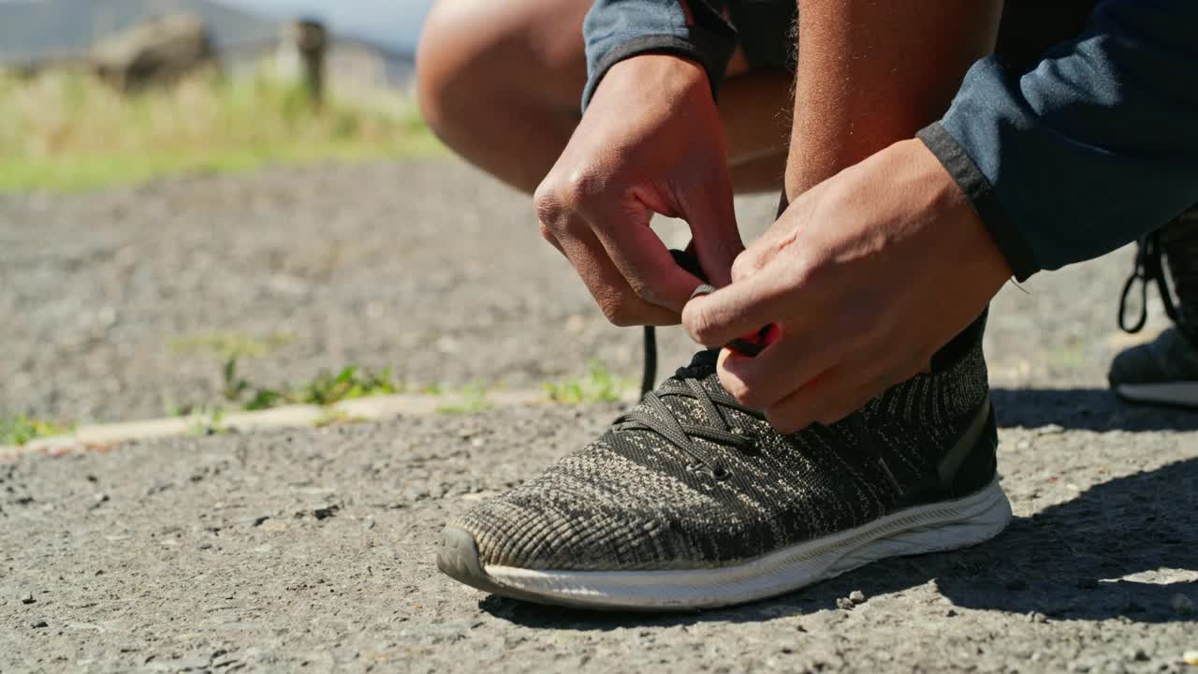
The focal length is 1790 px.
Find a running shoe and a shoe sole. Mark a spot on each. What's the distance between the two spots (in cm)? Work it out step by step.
Running shoe: pixel (739, 497), depth ≈ 85.4 cm
Shoe sole: pixel (749, 574), depth ≈ 84.2 cm
Difference across the image ≈ 3.5 cm
Depth difference = 85.4 - 84.2 = 1.2 cm
Straight-line distance = √(difference across the image² + depth difference²) = √(3.5² + 1.2²) = 3.7 cm
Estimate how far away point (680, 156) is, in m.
0.889
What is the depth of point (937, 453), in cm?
89.4
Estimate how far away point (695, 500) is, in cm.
84.7
